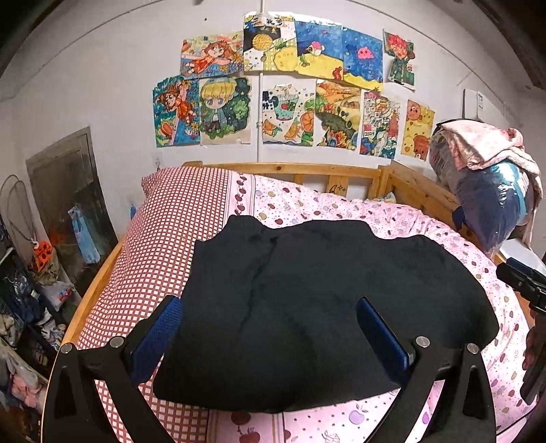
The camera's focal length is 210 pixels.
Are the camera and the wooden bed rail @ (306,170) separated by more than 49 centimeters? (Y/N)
Y
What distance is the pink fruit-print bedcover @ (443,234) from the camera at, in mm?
The depth is 467 millimeters.
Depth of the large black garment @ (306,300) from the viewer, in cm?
20.0 centimeters or so.
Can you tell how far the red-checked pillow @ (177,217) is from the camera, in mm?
Maybe 364 millimeters.
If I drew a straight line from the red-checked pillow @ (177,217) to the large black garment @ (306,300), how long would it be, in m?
I get 0.282 meters.
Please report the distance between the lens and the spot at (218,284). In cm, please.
It's about 20.7 centimeters away.
